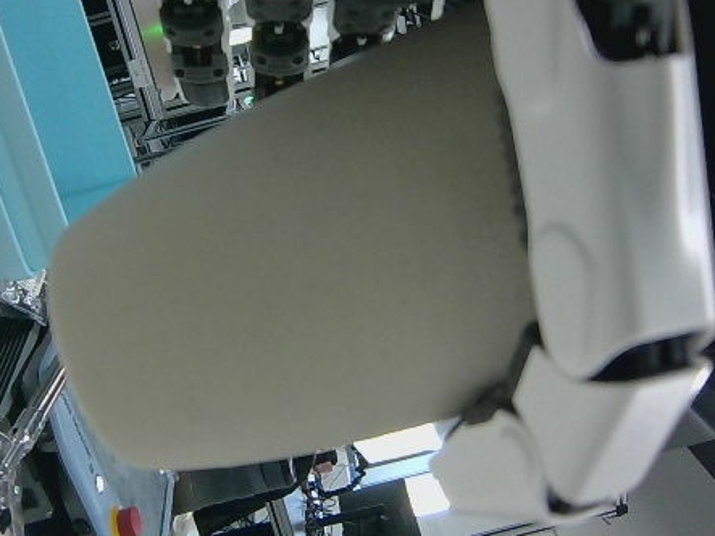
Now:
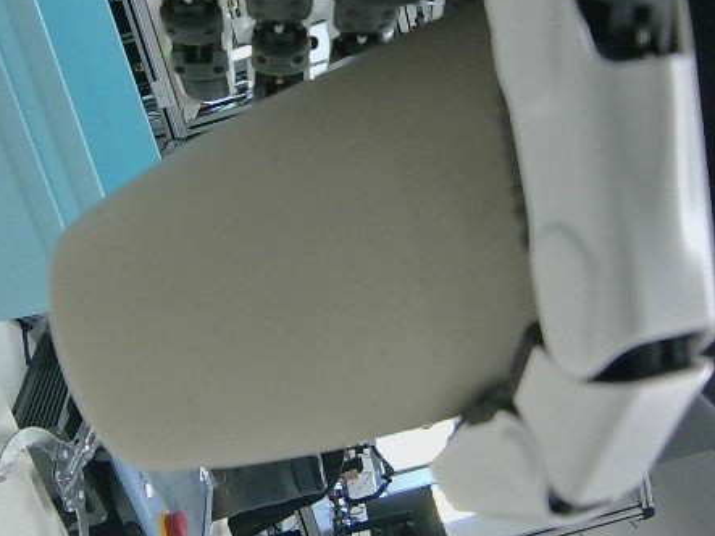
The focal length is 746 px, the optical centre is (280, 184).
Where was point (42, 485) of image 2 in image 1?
out of view
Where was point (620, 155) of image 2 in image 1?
moved
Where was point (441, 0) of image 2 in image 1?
on the gripper
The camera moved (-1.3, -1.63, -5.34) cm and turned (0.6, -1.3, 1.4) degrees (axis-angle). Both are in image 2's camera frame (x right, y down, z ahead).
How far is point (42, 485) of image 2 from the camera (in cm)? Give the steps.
Match in image 1: out of view, so can't triangulate
Estimated depth: about 55.9 cm
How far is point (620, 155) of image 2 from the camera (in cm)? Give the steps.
Match in image 1: it moved, so can't triangulate
Estimated depth: about 7.5 cm
